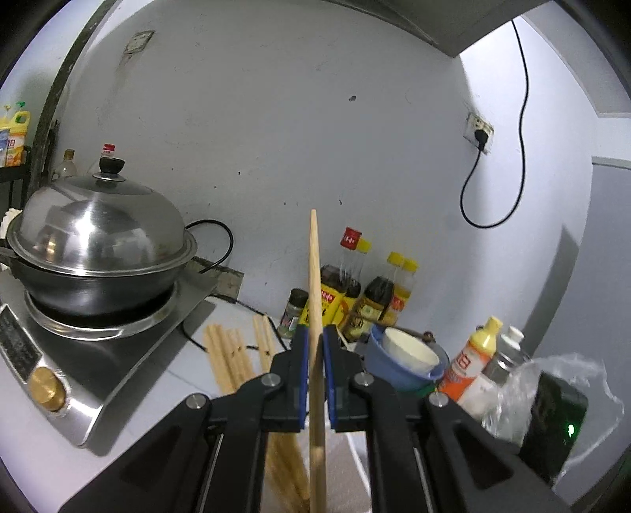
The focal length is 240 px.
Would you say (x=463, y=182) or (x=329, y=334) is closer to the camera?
(x=329, y=334)

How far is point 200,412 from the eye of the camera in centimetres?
6.1

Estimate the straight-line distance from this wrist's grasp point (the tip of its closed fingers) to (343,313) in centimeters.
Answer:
37.2

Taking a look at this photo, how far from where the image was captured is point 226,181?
1.591 feet

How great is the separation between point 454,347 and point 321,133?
69.9cm

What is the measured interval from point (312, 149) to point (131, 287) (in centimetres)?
42.7

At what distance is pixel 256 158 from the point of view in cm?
47.2

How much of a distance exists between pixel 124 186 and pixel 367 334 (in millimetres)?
517

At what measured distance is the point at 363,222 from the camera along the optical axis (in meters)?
0.518

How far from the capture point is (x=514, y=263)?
555 mm

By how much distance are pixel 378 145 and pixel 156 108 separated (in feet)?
1.828

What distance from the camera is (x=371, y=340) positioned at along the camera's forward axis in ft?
1.275

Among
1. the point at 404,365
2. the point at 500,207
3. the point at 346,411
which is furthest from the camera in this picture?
the point at 500,207

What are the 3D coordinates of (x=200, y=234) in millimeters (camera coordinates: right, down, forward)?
(-258, -80, 514)

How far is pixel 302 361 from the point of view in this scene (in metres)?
0.092

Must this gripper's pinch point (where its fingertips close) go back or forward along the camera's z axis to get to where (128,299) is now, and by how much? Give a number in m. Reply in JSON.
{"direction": "forward", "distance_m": 0.082}

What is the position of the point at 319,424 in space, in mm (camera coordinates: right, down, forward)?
(3, 72, 96)

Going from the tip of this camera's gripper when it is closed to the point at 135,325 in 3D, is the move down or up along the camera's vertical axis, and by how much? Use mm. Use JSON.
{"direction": "down", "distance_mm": 34}

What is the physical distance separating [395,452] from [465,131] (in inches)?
26.48

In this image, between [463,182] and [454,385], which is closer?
[454,385]

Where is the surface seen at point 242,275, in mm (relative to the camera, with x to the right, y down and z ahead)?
(-162, 14, 548)

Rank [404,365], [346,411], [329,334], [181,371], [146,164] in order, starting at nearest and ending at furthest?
[346,411]
[329,334]
[181,371]
[404,365]
[146,164]

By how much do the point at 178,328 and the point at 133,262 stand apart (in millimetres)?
214

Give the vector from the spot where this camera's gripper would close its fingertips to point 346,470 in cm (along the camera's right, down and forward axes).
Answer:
(3.1, 14.5, 2.8)

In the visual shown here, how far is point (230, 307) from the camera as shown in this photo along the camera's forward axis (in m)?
0.535

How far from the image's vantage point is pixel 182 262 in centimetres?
27.5
